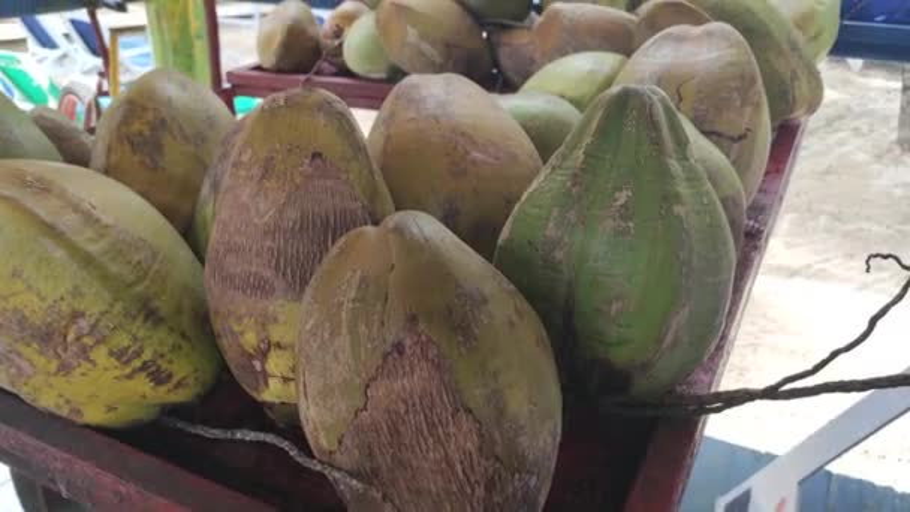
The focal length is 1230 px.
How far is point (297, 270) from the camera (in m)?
0.960
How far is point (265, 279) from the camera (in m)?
0.962
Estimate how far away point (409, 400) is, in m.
0.871
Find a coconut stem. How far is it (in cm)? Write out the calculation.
Pixel: (282, 443)
Opposite edges: (165, 416), (380, 494)
Apparent size = √((380 - 165)² + (494 - 416)²) = 229 px
Actual size ≈ 16.8 cm
Depth = focal length × actual size / apparent size = 1230 × 16.8 / 229 = 90.2 cm
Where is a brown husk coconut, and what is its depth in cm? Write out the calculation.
Pixel: (711, 90)
Opposite edges: (662, 32), (767, 163)
Apparent size = √((767 - 662)² + (163 - 32)²) = 168 px
Actual size ≈ 16.4 cm
Depth = focal length × actual size / apparent size = 1230 × 16.4 / 168 = 120.1 cm
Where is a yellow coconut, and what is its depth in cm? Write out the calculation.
Pixel: (452, 154)
Opposite edges: (394, 89), (508, 216)
Apparent size = √((508 - 394)² + (216 - 89)²) = 171 px
Actual size ≈ 14.8 cm
Depth = focal length × actual size / apparent size = 1230 × 14.8 / 171 = 106.5 cm
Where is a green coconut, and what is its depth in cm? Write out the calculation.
Pixel: (283, 228)
Opposite edges: (241, 384), (322, 90)
Apparent size = √((322 - 241)² + (384 - 90)²) = 305 px
Actual size ≈ 24.0 cm
Depth = focal length × actual size / apparent size = 1230 × 24.0 / 305 = 96.8 cm
